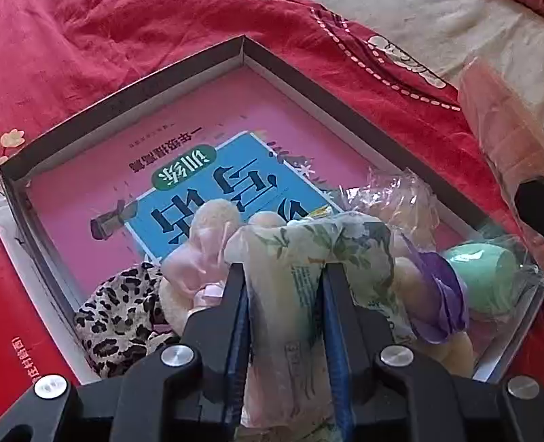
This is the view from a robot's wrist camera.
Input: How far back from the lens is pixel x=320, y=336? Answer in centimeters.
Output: Estimated at 11.4 centimetres.
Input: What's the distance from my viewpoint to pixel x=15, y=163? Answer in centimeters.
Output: About 24.2 centimetres.
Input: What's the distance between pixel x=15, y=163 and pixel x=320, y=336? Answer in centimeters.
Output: 23.5 centimetres or so.
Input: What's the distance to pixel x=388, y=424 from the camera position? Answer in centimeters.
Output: That's 6.7 centimetres.
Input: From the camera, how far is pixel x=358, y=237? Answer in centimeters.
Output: It's 13.6 centimetres away.
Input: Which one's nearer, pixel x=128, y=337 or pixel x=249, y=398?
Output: Pixel x=249, y=398.
